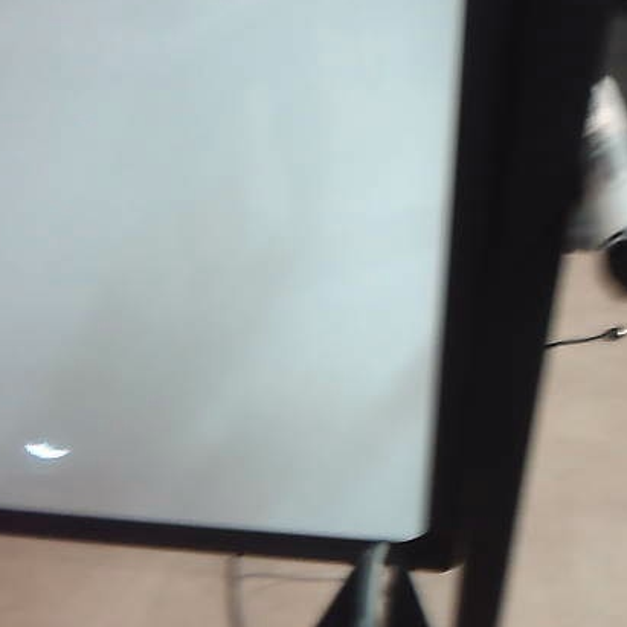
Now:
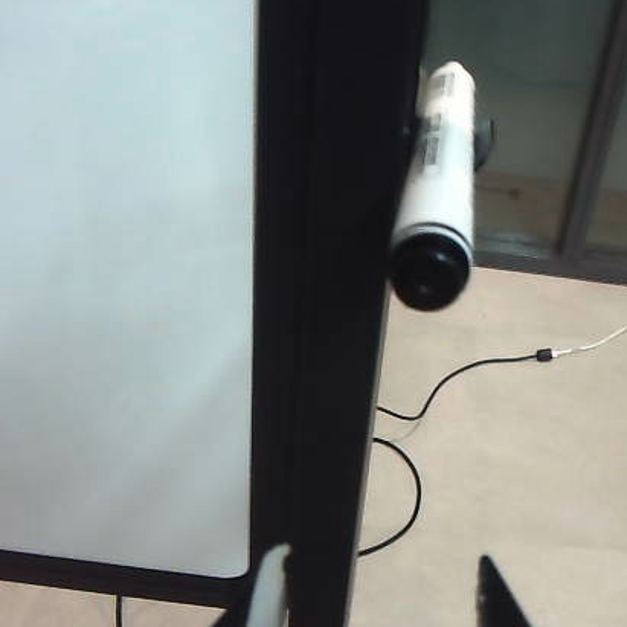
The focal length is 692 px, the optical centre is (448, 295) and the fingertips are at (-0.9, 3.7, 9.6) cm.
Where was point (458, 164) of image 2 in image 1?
out of view
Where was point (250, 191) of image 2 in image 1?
[441, 209]
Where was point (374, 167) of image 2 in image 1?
[555, 178]
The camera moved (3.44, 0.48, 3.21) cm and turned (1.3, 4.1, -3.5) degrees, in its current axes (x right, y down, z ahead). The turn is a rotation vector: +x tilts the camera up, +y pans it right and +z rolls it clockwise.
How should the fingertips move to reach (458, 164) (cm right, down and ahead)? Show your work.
Same point in image 1: out of view, so can't triangulate
Depth by eye ~ 14.7 cm
Right of the camera = (x - centre x) * depth / focal length = (458 - 448) * 14.7 / 692 = 0.2 cm
Down from the camera = (y - centre y) * depth / focal length = (164 - 295) * 14.7 / 692 = -2.8 cm
Offset = (right, down, depth) - fingertips = (0.2, -2.8, 14.7) - (-0.9, 3.7, 9.6) = (1.1, -6.5, 5.1) cm
Between the fingers? no
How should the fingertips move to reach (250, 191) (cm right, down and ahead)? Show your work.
Same point in image 1: (441, 209)
Lens distortion: small
Without the rotation = (441, 209) rotated by (-1.3, -4.1, 3.5) degrees = (396, 223)
Parallax in x = 396 - 250 = 146 px
Pixels from centre = 396 - 448 = -52 px
Depth = (focal length * move right - pixels from centre * move ahead) / parallax = (692 * 3.44 - (-52) * 3.21) / 146 = (2380.48 - (-166.92)) / 146 = 2547.4 / 146 = 17.4 cm
Right of the camera = (x - centre x) * depth / focal length = (250 - 448) * 17.4 / 692 = -5.0 cm
Down from the camera = (y - centre y) * depth / focal length = (191 - 295) * 17.4 / 692 = -2.6 cm
Offset = (right, down, depth) - fingertips = (-5.0, -2.6, 17.4) - (-0.9, 3.7, 9.6) = (-4.1, -6.3, 7.8) cm
Between the fingers? no
